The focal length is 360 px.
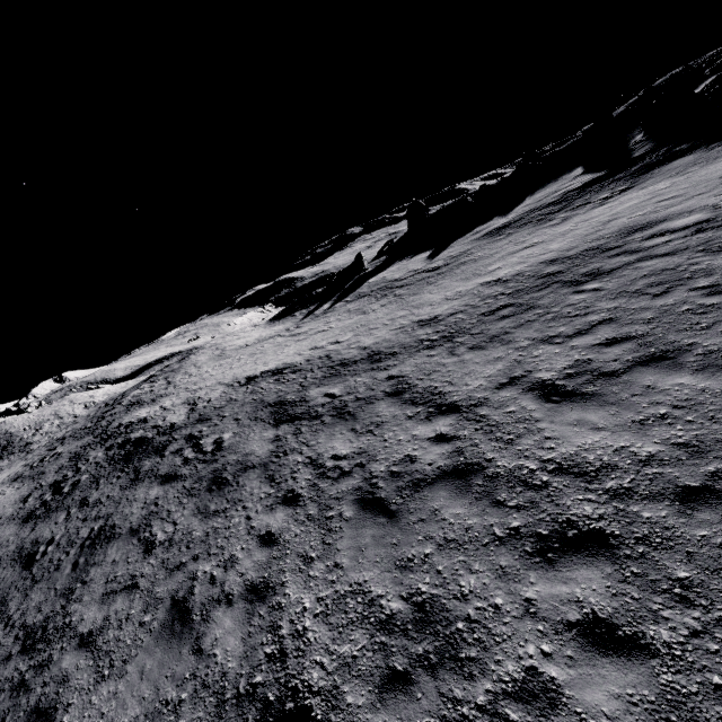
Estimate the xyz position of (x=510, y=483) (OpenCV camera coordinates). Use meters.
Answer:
(2.34, 1.91, 5.64)

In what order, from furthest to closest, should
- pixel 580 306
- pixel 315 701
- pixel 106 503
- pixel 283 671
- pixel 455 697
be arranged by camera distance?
1. pixel 106 503
2. pixel 580 306
3. pixel 283 671
4. pixel 315 701
5. pixel 455 697

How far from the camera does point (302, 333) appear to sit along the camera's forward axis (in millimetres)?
25625

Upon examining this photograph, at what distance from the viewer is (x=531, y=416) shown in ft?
22.2

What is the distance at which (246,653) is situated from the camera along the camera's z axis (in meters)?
5.36

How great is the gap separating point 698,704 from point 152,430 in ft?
63.6

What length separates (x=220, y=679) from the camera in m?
5.21

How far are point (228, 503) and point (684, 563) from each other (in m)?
8.83

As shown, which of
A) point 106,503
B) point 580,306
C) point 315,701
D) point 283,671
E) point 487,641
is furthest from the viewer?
point 106,503

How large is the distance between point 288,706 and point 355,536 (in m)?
2.36

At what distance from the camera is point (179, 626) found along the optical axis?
21.1 ft

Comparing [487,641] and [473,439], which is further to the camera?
[473,439]

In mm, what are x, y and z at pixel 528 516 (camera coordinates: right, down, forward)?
(2338, 2165, 5039)

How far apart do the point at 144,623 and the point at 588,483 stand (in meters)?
8.26

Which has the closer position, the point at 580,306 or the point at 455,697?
the point at 455,697

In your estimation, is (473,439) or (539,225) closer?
(473,439)

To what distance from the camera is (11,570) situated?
11047mm

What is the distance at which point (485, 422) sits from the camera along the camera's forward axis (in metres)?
7.26

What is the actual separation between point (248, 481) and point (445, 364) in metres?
6.34

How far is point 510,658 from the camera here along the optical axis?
12.5 feet

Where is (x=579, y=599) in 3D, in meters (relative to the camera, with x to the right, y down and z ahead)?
(2.38, 2.60, 3.94)

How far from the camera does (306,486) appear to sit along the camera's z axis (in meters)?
8.35

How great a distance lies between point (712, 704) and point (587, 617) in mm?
992
